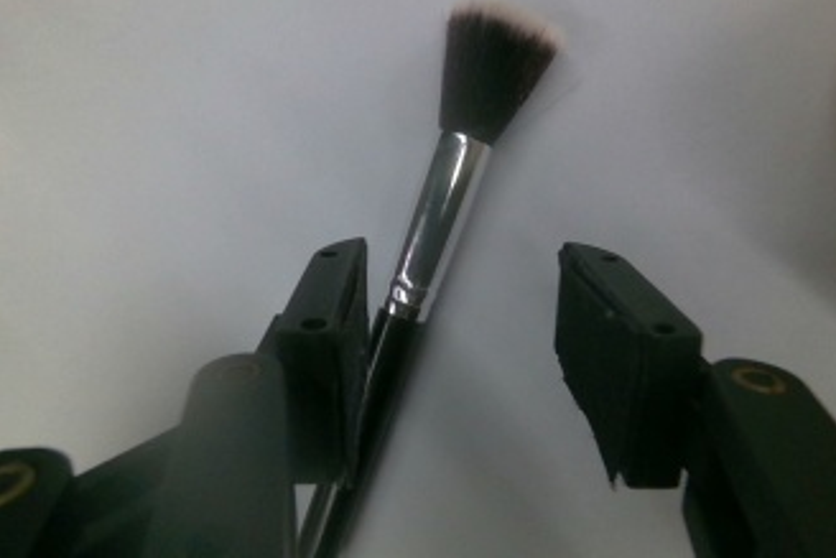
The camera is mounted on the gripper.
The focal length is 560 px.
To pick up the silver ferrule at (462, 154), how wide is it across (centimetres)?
1.1 centimetres.
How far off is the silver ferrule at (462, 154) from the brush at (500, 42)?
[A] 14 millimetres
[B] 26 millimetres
[B]
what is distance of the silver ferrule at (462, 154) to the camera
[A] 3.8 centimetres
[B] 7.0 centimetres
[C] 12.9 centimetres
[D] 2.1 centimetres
[C]
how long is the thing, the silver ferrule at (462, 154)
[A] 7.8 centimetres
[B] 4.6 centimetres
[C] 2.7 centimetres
[B]
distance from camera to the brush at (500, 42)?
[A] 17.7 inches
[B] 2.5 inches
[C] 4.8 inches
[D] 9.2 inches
[C]
